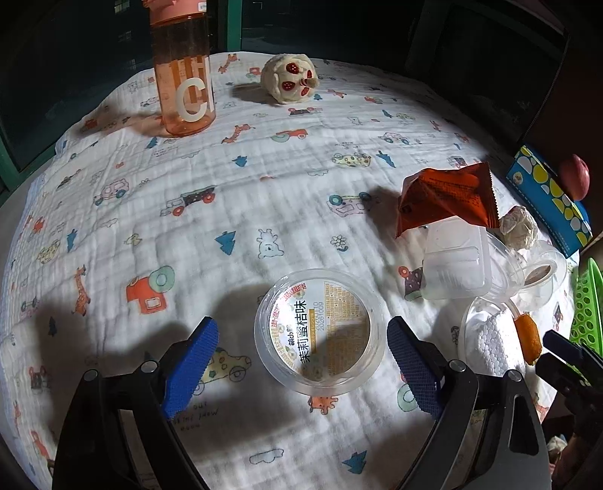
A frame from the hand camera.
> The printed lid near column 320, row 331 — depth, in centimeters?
11.8
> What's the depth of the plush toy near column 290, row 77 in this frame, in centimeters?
25.8
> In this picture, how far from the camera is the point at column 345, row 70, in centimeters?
44.5
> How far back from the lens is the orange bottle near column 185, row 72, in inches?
6.8
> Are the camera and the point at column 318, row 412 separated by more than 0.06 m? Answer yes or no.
yes
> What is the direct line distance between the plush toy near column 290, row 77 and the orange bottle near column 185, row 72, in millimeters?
150
